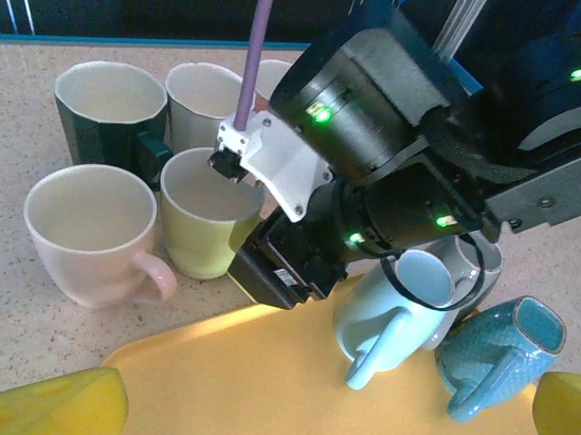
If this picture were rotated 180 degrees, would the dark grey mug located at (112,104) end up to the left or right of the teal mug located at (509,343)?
Right.
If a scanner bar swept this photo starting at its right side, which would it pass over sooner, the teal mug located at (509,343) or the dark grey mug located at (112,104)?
The teal mug.
